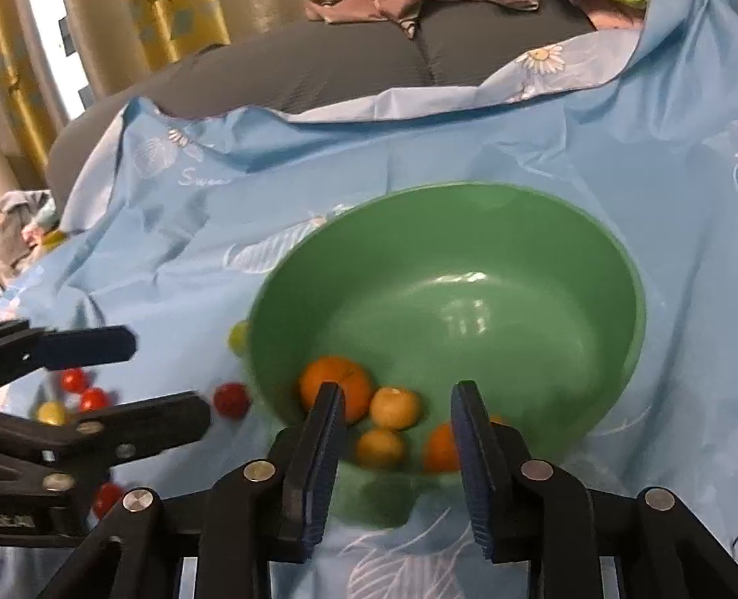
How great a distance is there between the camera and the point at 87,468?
0.087m

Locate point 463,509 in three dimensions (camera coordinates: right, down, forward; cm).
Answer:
(4.6, 10.6, 18.6)

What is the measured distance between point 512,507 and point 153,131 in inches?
28.06

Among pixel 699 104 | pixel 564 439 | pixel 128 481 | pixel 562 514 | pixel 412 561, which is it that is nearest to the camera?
pixel 562 514

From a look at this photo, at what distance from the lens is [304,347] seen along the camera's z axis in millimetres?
255

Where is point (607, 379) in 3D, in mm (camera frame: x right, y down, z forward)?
(127, 44, 193)

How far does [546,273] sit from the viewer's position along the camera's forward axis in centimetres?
25.8

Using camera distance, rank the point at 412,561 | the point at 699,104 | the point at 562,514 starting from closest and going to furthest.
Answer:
the point at 562,514 → the point at 412,561 → the point at 699,104

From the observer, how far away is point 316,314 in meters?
0.270

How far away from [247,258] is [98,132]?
52.2 centimetres

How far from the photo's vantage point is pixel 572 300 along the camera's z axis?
0.799 ft

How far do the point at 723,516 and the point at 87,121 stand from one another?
98.8cm

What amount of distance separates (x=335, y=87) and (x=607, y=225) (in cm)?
43.0

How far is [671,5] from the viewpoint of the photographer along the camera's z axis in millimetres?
333

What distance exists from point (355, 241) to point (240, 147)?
38.6 centimetres

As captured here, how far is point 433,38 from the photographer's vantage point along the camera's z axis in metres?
0.525

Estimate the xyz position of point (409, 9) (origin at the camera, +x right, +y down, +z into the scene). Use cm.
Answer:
(5.4, -44.1, 51.7)

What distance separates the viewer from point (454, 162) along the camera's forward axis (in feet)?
1.472

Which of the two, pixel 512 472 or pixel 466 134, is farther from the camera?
pixel 466 134

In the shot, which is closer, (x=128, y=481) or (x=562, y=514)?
(x=562, y=514)

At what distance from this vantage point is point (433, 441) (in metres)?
0.188

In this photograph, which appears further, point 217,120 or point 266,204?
point 217,120

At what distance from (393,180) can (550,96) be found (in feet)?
0.862
